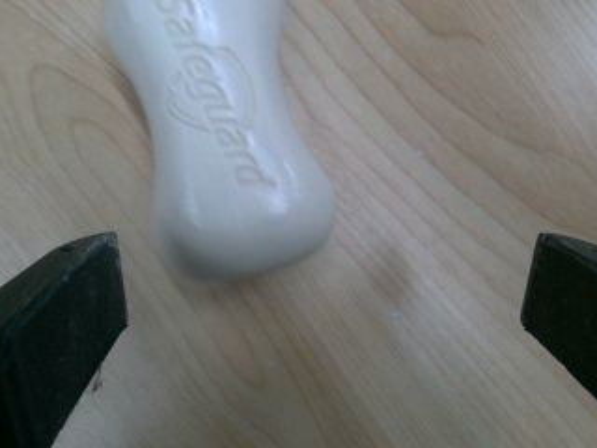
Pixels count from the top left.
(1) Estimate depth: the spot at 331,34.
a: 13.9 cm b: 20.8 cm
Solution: a
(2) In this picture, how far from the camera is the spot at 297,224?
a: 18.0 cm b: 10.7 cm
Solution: b
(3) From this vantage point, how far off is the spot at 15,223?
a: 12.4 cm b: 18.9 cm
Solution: a
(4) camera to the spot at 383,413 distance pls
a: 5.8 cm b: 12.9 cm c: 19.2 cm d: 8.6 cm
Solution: b
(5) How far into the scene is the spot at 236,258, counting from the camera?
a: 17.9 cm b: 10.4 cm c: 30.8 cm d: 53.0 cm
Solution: b
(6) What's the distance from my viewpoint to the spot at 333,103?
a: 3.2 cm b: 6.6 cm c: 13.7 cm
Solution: c
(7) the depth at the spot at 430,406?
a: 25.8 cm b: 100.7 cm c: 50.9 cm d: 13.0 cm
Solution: d
